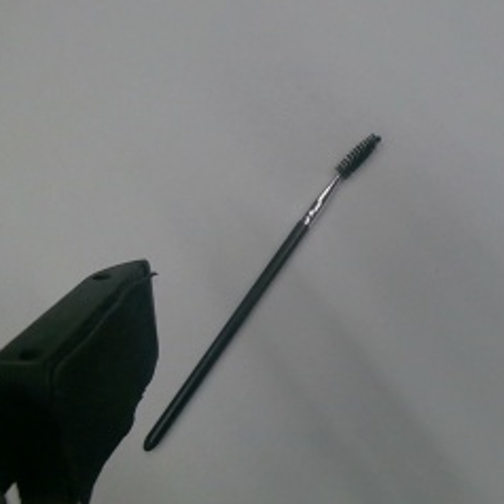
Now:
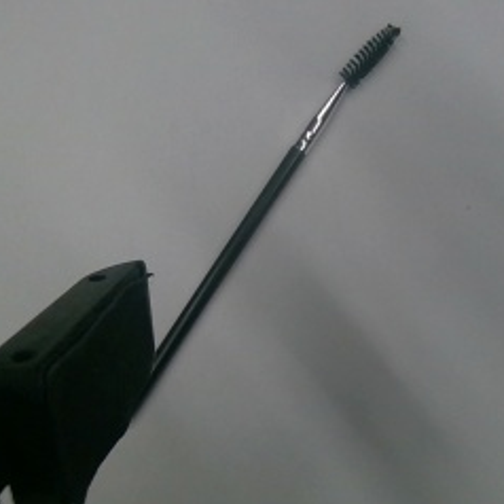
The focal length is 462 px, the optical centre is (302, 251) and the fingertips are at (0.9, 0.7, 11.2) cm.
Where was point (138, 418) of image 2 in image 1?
[146, 461]
